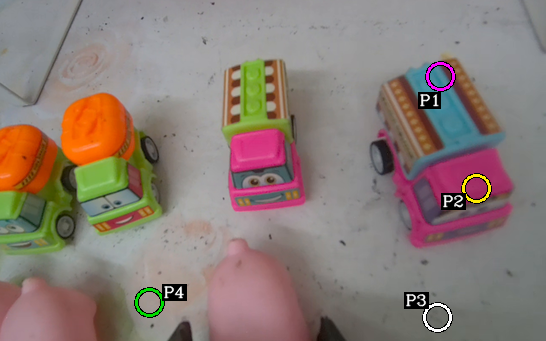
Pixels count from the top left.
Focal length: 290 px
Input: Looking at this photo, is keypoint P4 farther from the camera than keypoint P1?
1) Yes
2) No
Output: 1
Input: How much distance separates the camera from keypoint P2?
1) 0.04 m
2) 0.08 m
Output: 2
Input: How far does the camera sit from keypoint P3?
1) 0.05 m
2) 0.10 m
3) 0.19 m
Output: 2
